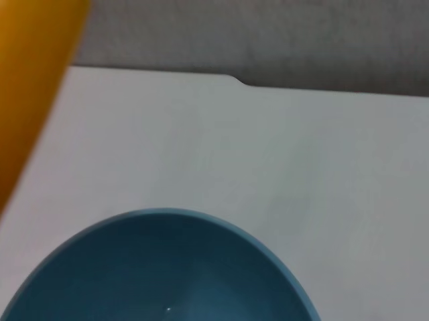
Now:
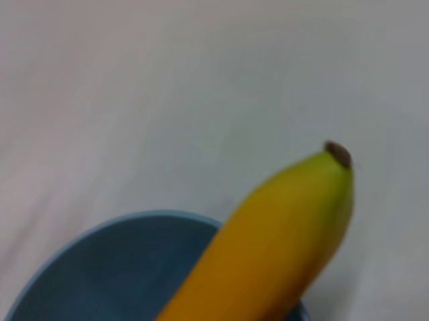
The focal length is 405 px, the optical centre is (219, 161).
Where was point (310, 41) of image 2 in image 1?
[345, 212]
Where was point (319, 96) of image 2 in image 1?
[356, 258]
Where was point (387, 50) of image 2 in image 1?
[410, 225]
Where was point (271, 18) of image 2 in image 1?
[312, 191]
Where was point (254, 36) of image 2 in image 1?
[299, 204]
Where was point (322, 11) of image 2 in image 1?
[354, 189]
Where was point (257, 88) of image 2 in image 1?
[302, 246]
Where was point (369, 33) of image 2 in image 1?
[394, 210]
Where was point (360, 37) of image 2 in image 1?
[387, 212]
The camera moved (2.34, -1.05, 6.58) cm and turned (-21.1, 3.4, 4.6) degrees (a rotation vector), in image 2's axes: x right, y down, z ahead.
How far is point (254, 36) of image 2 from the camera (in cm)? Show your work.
Match in image 1: (299, 204)
Lens distortion: small
With the camera's turn undone = (299, 204) rotated by (21.1, -3.4, -4.6) degrees = (273, 47)
Parallax in x = 273 − 254 = 19 px
Pixels from centre = 273 − 219 = 54 px
Depth = (focal length × move right − pixels from centre × move ahead) / parallax = (405 × 2.34 − 54 × 6.58) / 19 = (947.7 − 355.32) / 19 = 592.38 / 19 = 31.2 cm
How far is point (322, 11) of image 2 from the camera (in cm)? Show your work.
Match in image 1: (354, 189)
Lens distortion: small
With the camera's turn undone = (354, 189) rotated by (21.1, -3.4, -4.6) degrees = (329, 26)
Parallax in y = 26 − 11 = 15 px
Pixels from centre = 26 − 161 = -135 px
Depth = (focal length × move down − pixels from centre × move ahead) / parallax = (405 × (-1.05) − (-135) × 6.58) / 15 = (-425.25 − (-888.3)) / 15 = 463.05 / 15 = 30.9 cm
